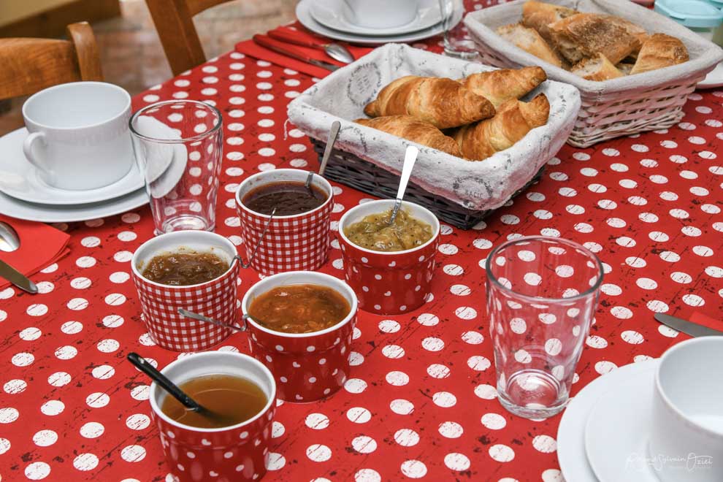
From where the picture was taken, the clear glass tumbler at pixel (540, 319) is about 93.9 centimetres away.
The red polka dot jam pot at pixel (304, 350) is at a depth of 95.6 centimetres.
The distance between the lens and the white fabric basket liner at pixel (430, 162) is 111.4 centimetres.
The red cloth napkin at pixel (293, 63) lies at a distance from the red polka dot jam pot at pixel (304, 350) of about 56.6 centimetres.
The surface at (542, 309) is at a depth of 93.1 centimetres.
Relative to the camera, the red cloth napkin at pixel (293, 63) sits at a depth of 144.6 centimetres.
